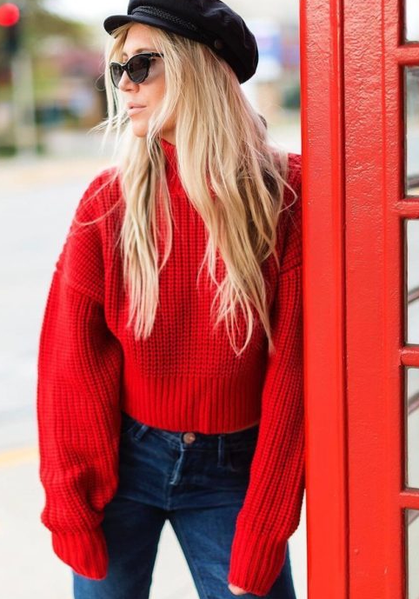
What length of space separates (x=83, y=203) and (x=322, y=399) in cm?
60

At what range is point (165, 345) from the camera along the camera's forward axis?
1833 mm

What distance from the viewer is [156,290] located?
1819 millimetres

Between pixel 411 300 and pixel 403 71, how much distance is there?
1.19 feet

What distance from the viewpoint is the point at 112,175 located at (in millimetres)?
1938

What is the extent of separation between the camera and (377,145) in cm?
155

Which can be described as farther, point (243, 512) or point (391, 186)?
point (243, 512)

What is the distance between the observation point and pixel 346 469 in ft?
5.51

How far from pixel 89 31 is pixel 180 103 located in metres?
35.8

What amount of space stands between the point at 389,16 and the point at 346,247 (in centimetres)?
37

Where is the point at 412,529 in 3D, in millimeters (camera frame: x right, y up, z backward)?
(341, -386, -1668)

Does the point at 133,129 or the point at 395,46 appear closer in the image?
the point at 395,46

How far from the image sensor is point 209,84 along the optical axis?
5.95ft

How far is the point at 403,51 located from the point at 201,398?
0.73 metres

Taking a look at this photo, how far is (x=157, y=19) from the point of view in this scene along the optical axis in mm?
1772

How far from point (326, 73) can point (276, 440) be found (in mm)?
665

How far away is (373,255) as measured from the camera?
1.58 meters

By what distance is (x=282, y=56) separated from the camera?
1779 inches

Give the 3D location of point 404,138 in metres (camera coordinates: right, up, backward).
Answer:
(0.31, 0.25, -1.54)

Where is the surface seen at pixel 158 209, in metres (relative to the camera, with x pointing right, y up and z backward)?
(-0.10, 0.17, -1.88)

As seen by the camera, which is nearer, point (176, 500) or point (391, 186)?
point (391, 186)
